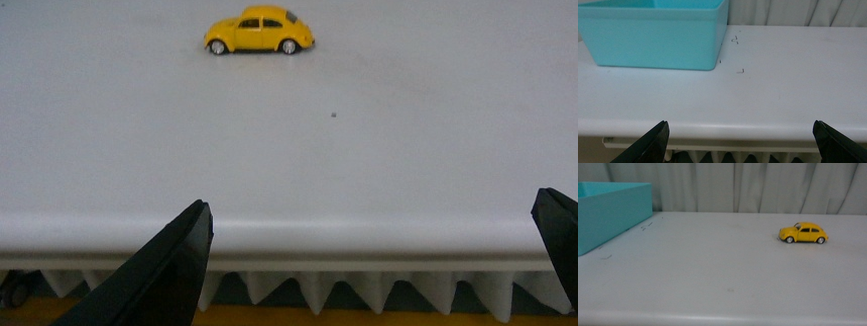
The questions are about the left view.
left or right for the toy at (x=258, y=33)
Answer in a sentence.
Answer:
To grasp the toy at (x=258, y=33), the jaws have to slide left.
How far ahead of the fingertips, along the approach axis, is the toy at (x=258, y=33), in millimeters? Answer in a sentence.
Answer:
The approach-axis offset between the TCP and the toy at (x=258, y=33) is 376 mm.
